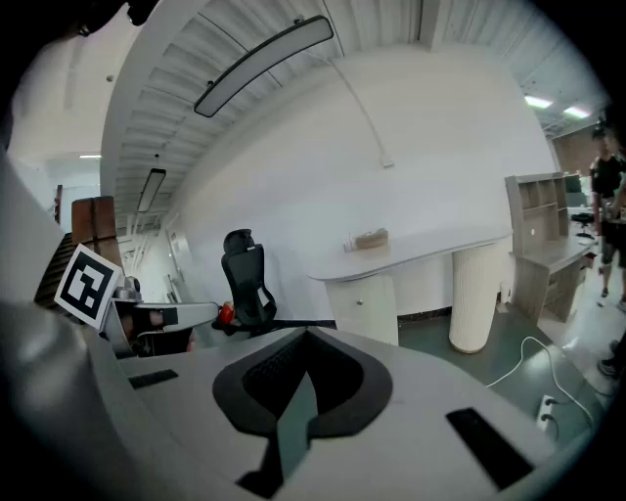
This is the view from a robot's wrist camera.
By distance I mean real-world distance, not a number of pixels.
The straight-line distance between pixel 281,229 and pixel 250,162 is seventy-seven centimetres.
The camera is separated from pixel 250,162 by one hundred thirty-one centimetres.
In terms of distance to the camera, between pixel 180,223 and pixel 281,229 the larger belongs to pixel 180,223.
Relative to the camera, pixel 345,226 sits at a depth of one hundred thirteen centimetres.
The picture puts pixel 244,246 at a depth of one hundred ten centimetres.
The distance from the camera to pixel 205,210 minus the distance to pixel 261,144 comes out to fifty-three centimetres.
